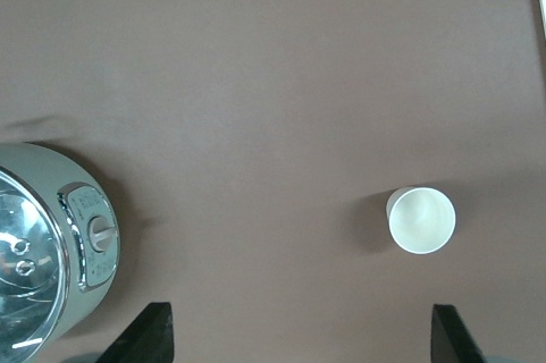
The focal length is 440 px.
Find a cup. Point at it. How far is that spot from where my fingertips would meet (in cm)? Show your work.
Where the fingertips would meet: at (301, 327), depth ≈ 16.4 cm
Cup: at (420, 213), depth ≈ 52.7 cm
Ahead = object depth - fingertip depth = 52.7 - 16.4 = 36.3 cm
Right of the fingertips ≈ 11.9 cm
Down from the fingertips ≈ 0.0 cm
Distance = sqrt(ahead^2 + right^2 + down^2) = sqrt(36.3^2 + 11.9^2 + 0.0^2) = 38.2 cm
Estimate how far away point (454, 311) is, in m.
0.14
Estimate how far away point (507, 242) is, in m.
0.59
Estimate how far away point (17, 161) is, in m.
0.47
